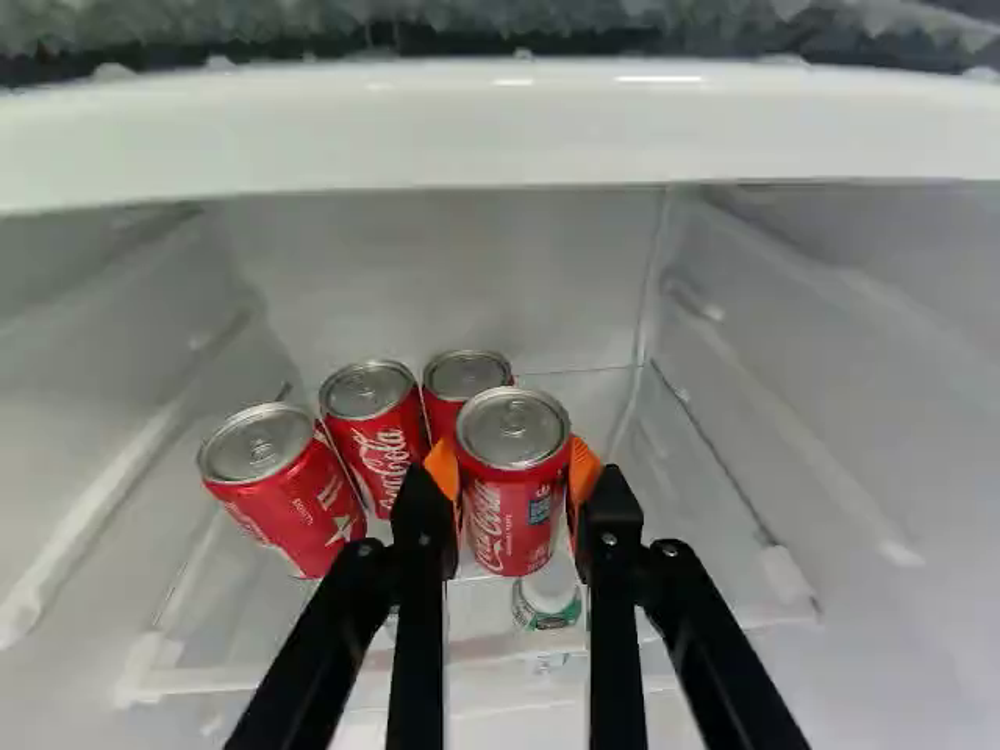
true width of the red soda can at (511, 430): 0.039 m
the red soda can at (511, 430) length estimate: 0.086 m
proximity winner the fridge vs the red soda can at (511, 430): The red soda can
